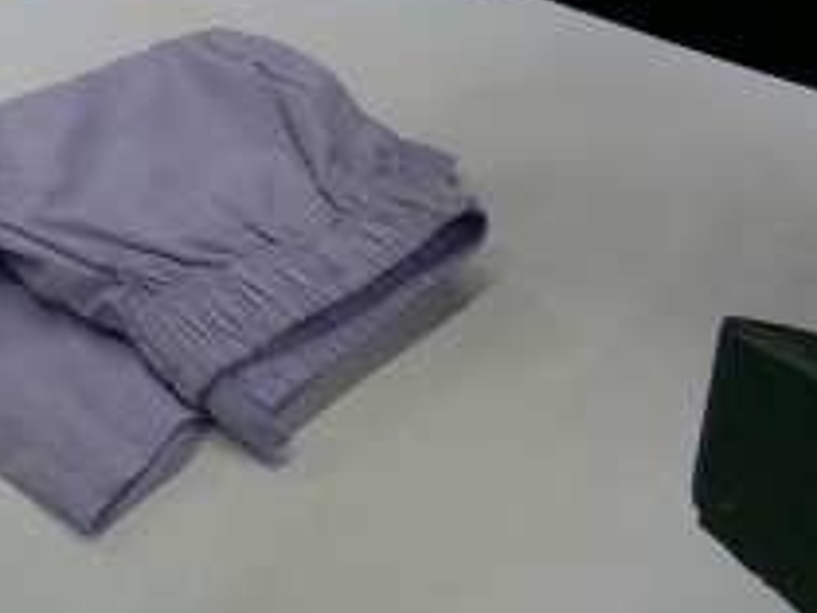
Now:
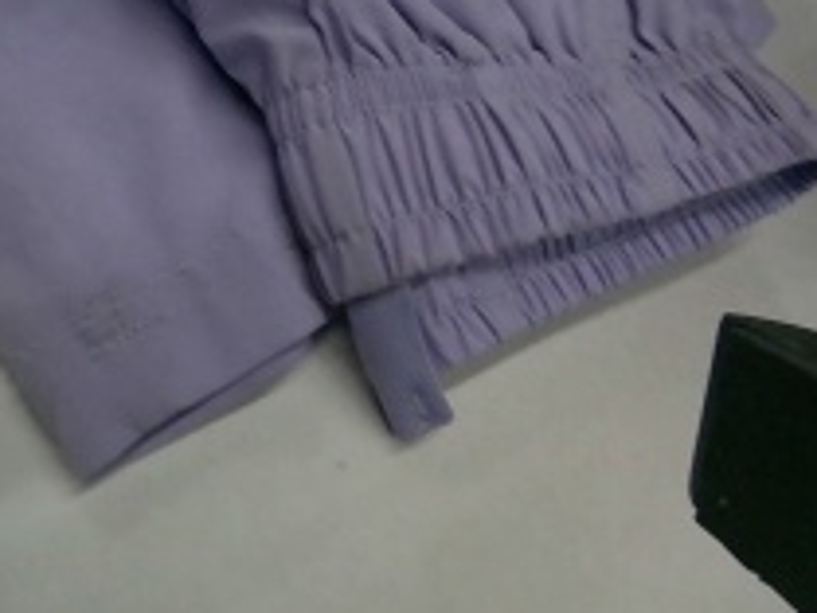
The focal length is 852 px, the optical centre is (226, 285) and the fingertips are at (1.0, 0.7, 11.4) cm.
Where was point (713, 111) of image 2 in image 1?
[388, 223]
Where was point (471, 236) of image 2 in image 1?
[249, 340]
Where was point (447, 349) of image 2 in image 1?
[266, 400]
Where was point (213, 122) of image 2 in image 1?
[104, 352]
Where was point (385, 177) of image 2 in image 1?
[189, 333]
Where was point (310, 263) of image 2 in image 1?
[174, 390]
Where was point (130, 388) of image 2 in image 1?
[96, 479]
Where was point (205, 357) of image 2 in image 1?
[131, 452]
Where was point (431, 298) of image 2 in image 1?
[245, 379]
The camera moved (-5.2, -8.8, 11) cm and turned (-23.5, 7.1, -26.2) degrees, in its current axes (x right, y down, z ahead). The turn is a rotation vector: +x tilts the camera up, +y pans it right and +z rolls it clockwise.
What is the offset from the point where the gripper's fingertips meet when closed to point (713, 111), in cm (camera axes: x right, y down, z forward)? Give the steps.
Match in image 1: (388, 223)
Lens distortion: small
Without the rotation = (388, 223) rotated by (23.5, -7.1, 26.2) degrees = (389, -78)
Disparity in x = 389 - 713 = -324 px
Pixels from centre = 389 - 226 = 163 px
Depth = (focal length × move right - pixels from centre × move ahead) / disparity = (852 × (-5.2) - 163 × 11) / (-324) = (-4430.4 - 1793) / (-324) = -6223.4 / (-324) = 19.2 cm
Right of the camera = (x - centre x) × depth / focal length = (713 - 226) × 19.2 / 852 = 11.0 cm
Down from the camera = (y - centre y) × depth / focal length = (111 - 285) × 19.2 / 852 = -3.9 cm
Offset = (right, down, depth) - fingertips = (11.0, -3.9, 19.2) - (1.0, 0.7, 11.4) = (10.0, -4.6, 7.8) cm
Between the fingers? no
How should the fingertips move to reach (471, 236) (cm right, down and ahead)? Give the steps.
Match in image 1: (249, 340)
Lens distortion: small
Without the rotation = (249, 340) rotated by (23.5, -7.1, 26.2) degrees = (198, -30)
Disparity in x = 198 - 471 = -273 px
Pixels from centre = 198 - 226 = -28 px
Depth = (focal length × move right - pixels from centre × move ahead) / disparity = (852 × (-5.2) - (-28) × 11) / (-273) = (-4430.4 - (-308)) / (-273) = -4122.4 / (-273) = 15.1 cm
Right of the camera = (x - centre x) × depth / focal length = (471 - 226) × 15.1 / 852 = 4.3 cm
Down from the camera = (y - centre y) × depth / focal length = (236 - 285) × 15.1 / 852 = -0.9 cm
Offset = (right, down, depth) - fingertips = (4.3, -0.9, 15.1) - (1.0, 0.7, 11.4) = (3.3, -1.6, 3.7) cm
Between the fingers? no
